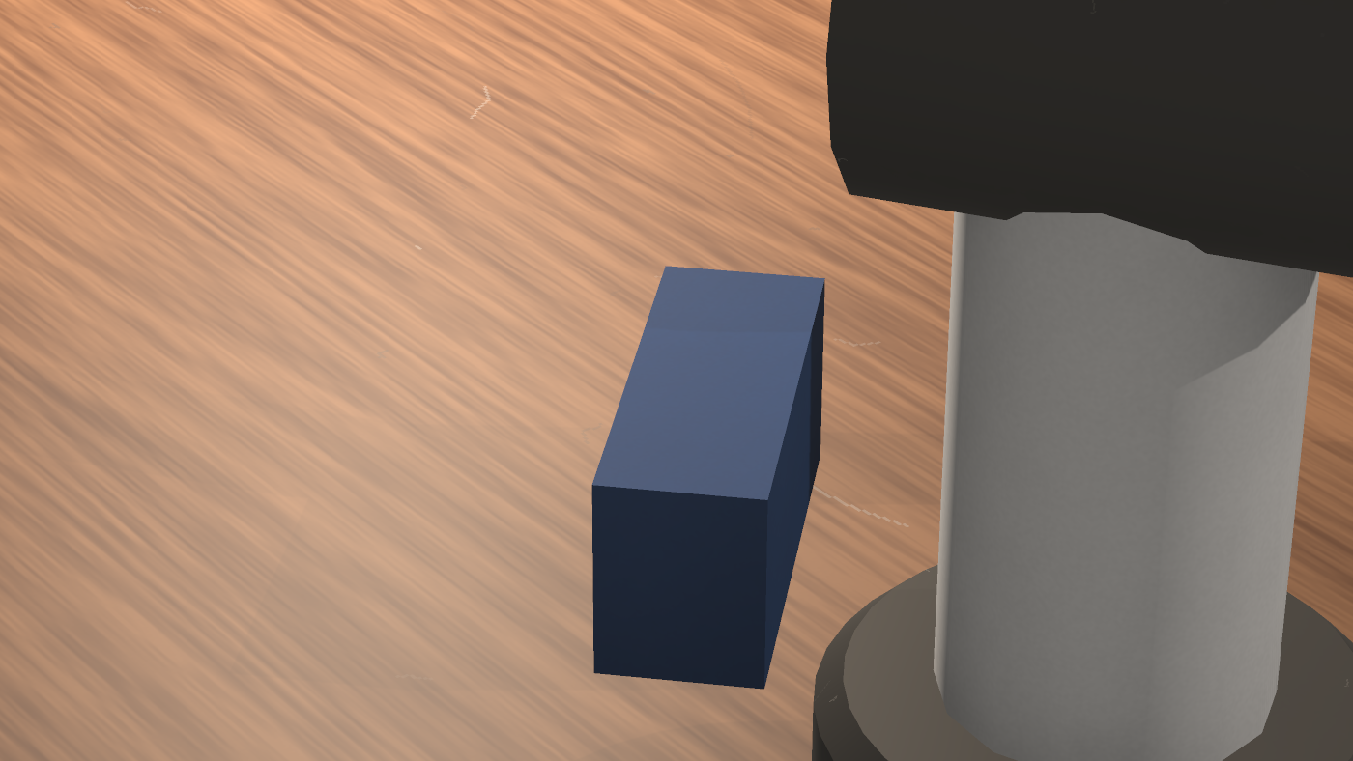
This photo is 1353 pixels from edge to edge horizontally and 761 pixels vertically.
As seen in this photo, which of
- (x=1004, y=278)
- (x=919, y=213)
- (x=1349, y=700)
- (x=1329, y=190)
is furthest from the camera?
(x=919, y=213)

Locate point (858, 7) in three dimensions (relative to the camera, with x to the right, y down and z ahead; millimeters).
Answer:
(22, -44, 449)

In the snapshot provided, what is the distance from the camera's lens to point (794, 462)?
595mm

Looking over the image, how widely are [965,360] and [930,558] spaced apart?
12.9cm

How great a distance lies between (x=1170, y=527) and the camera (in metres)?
0.479

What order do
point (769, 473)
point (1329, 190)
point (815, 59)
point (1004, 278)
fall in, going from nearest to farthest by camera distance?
point (1329, 190) → point (1004, 278) → point (769, 473) → point (815, 59)

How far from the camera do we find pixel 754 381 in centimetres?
59.0

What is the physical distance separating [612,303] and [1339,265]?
0.809 ft

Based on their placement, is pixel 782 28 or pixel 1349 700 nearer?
pixel 1349 700

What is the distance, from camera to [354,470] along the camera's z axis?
24.87 inches

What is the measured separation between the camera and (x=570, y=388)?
2.150ft

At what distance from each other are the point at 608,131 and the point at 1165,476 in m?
0.283

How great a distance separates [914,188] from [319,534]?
180 mm

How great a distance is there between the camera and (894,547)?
2.008 feet

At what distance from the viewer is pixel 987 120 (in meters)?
0.450

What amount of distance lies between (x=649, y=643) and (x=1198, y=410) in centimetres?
13.1

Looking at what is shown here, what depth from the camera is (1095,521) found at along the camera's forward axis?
479 millimetres

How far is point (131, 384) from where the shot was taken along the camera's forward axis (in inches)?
25.82

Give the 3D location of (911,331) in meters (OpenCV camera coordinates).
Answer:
(0.042, -0.009, 0.673)

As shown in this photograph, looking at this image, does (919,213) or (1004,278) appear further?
(919,213)

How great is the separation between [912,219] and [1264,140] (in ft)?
0.895

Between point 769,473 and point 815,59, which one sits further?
point 815,59

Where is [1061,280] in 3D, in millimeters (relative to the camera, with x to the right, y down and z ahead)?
(47, -12, 465)
